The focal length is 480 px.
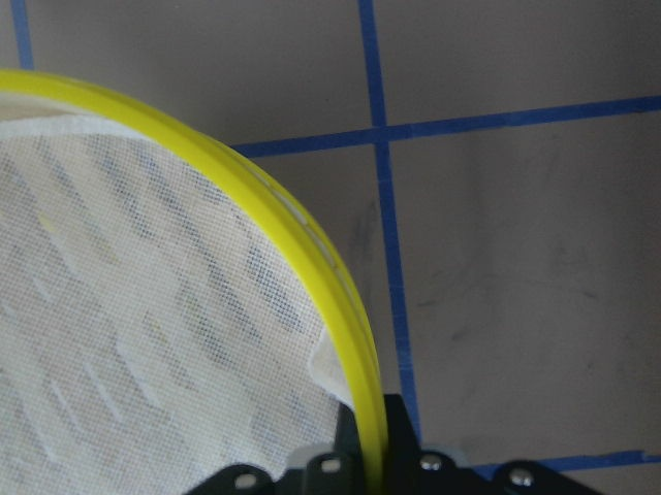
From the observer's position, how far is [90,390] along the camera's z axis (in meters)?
0.161

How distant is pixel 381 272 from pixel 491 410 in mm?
122

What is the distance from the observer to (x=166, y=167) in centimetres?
14.6

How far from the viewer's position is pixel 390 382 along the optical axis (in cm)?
33.1

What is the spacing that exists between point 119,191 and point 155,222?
0.58 inches

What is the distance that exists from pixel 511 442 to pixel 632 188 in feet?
0.631

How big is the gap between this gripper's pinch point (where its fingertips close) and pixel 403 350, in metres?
0.174

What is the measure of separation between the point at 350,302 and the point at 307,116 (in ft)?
0.757

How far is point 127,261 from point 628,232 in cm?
31.4

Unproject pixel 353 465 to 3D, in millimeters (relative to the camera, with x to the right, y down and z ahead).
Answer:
(4, 53, 114)

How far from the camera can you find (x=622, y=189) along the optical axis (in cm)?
32.1

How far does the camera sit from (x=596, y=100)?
12.59 inches

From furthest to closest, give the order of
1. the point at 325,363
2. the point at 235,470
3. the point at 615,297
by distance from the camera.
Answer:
the point at 615,297 → the point at 325,363 → the point at 235,470

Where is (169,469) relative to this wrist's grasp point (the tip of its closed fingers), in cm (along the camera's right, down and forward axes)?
(-6.7, 1.6, 0.2)

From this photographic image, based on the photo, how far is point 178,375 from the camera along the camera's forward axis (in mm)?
159

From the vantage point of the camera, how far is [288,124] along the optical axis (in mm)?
328

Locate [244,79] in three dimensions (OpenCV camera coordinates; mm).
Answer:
(-63, -113, 328)

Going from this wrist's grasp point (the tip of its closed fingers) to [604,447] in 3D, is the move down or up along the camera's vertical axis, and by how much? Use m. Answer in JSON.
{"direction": "down", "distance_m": 0.080}

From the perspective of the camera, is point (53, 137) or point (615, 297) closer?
point (53, 137)

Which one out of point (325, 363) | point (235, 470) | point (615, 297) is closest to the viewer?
point (235, 470)

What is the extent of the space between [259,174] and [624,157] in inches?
11.36

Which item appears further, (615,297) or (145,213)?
(615,297)

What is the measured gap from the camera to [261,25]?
326 mm

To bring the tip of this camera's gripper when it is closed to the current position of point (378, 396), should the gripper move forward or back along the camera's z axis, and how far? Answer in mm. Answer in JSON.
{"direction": "back", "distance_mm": 39}

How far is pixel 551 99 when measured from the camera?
32.1 cm

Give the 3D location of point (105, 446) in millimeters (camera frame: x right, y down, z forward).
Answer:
(-79, 69, 162)
